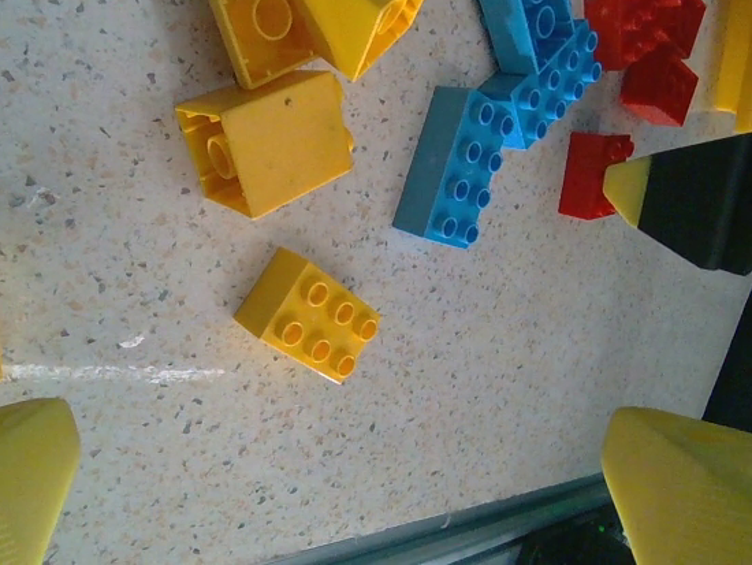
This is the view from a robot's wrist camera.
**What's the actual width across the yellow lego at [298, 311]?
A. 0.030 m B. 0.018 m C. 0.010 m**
A.

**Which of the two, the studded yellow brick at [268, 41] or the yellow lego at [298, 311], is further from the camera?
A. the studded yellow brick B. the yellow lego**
B.

